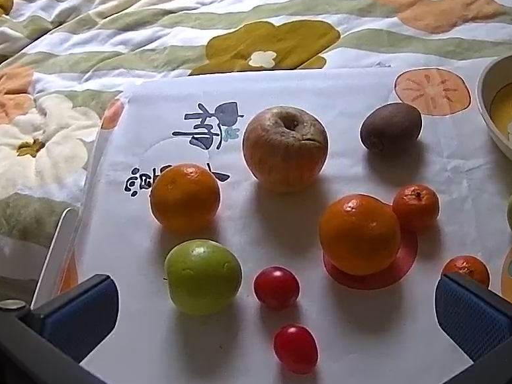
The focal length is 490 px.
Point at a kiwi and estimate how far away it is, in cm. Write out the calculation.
Pixel: (392, 127)
Endpoints: (360, 128), (421, 128)
Span in the image = 421 − 360 = 61 px
True span ≈ 5.8 cm
Distance = focal length × true span ÷ span in the image = 490 × 5.8 ÷ 61 = 46.6 cm
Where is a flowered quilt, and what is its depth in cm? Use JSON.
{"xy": [6, 58], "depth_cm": 103.9}
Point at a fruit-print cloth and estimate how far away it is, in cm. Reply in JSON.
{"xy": [356, 333], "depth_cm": 34.3}
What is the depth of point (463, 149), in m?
0.454
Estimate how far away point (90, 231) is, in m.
0.427
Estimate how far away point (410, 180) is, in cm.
43.5
